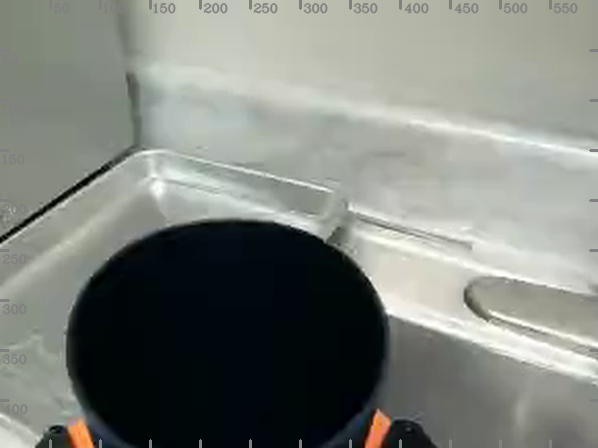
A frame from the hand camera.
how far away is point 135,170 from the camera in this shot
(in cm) Point 135,170 sits about 51.1 centimetres away.
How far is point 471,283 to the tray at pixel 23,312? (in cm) roughly 35.3 centimetres
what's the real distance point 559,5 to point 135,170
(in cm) Somewhere around 37.7 centimetres.
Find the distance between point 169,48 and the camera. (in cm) Somewhere near 53.1 centimetres.
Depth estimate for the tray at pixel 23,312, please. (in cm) Its depth is about 35.3 centimetres.
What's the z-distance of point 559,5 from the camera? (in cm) I'd say 40.2 centimetres.
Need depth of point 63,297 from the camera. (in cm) Roughly 37.0 centimetres from the viewpoint.
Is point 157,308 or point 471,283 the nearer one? The closer one is point 157,308.
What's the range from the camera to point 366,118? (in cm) Its depth is about 46.5 centimetres.
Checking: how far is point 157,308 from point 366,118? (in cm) approx 35.1 centimetres
